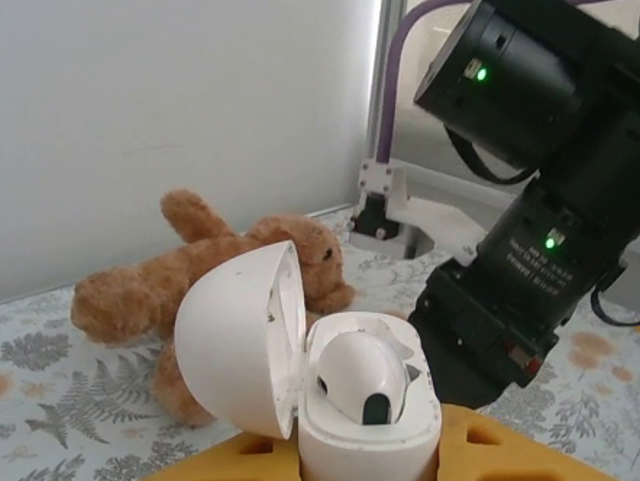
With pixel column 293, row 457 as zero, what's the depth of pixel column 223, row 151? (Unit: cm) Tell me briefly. It's 74.1 centimeters farther away.
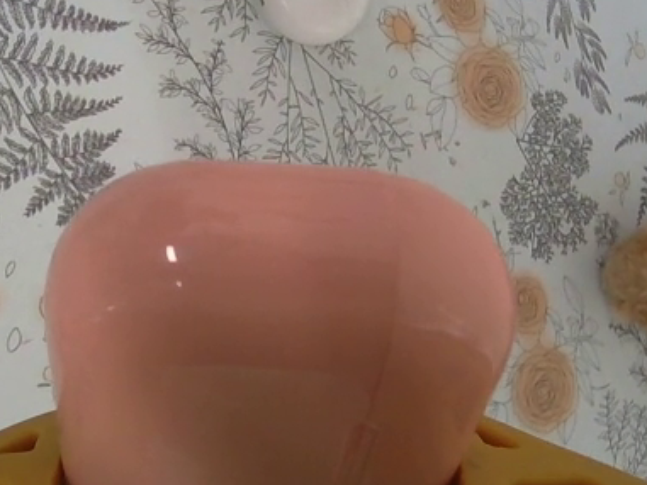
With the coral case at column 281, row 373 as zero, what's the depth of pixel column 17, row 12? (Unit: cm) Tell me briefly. It's 17.8 centimeters farther away.
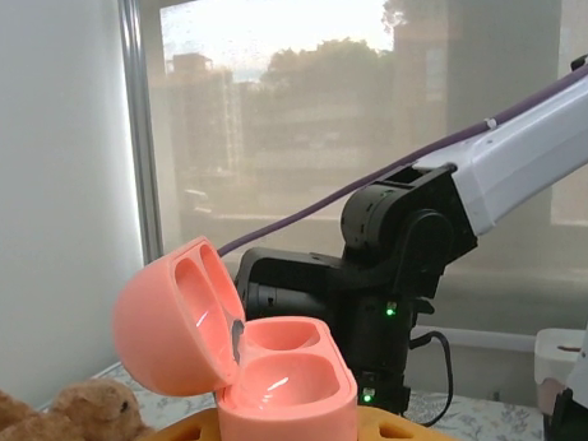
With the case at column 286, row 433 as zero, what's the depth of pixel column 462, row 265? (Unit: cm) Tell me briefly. It's 78.0 centimeters farther away.
